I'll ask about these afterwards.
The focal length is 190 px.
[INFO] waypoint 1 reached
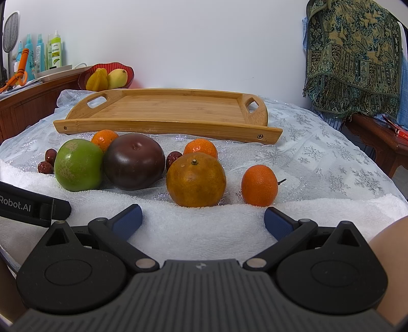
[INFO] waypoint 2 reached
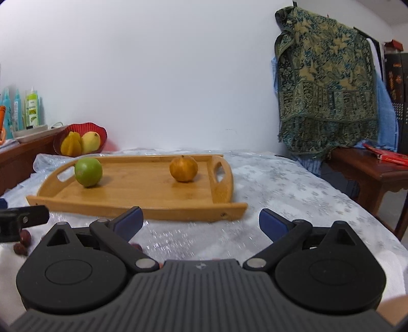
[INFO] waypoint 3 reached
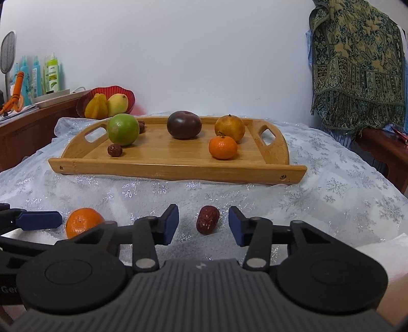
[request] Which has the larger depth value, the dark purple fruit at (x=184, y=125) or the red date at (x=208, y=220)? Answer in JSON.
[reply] {"result": "dark purple fruit"}
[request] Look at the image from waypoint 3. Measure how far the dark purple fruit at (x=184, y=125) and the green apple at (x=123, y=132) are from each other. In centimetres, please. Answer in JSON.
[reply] {"result_cm": 10.9}
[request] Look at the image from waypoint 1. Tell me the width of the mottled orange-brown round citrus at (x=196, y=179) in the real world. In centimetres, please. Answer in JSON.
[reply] {"result_cm": 5.2}
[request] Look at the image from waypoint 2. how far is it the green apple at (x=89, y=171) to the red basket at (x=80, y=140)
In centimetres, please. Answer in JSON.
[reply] {"result_cm": 32.5}
